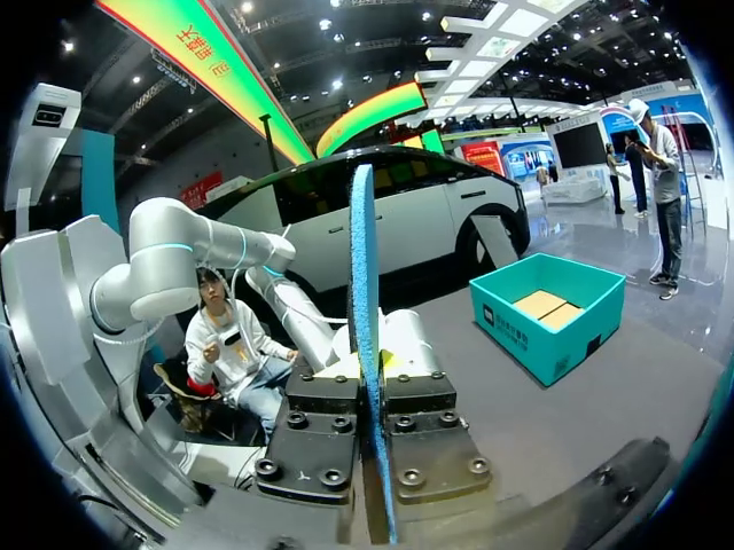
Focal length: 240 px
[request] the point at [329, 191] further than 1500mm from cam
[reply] Yes.
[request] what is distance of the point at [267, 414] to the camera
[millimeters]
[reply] Approximately 1000mm.
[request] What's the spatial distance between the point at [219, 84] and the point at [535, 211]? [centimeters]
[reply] Approximately 771.0cm.
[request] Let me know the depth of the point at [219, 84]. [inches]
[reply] Approximately 129.6in.
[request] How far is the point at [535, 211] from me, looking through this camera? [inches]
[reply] Approximately 188.9in.
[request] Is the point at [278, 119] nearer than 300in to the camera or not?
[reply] Yes.
